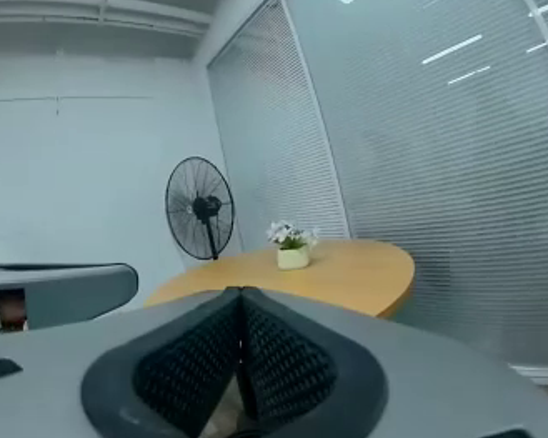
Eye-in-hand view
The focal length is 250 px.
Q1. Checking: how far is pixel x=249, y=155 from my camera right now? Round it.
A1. roughly 1.91 m

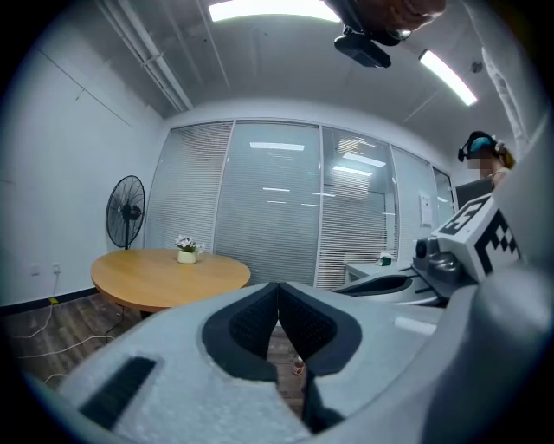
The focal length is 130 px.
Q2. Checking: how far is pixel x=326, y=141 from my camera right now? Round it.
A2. roughly 1.45 m

